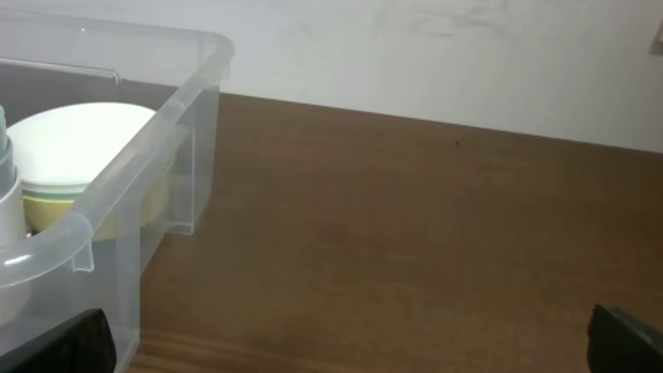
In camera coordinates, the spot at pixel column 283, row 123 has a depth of 0.559 metres.
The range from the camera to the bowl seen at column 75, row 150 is 0.376 metres.
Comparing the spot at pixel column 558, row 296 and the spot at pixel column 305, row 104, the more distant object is the spot at pixel column 305, row 104.
